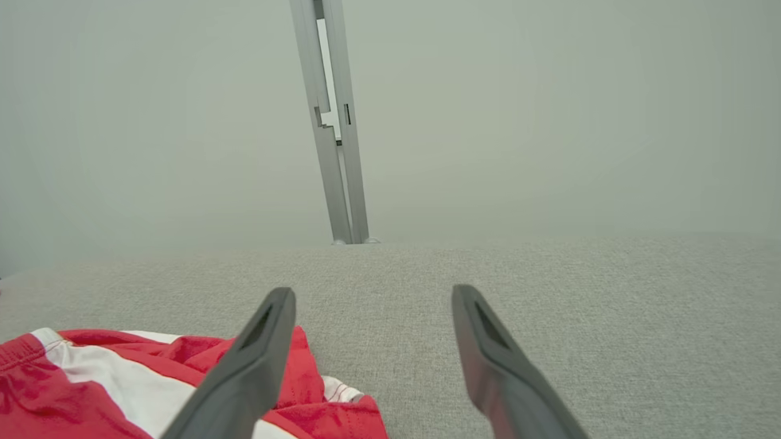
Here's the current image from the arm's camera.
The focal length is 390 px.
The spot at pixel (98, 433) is 1.3 inches above the table.
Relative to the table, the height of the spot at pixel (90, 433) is 1.4 inches.
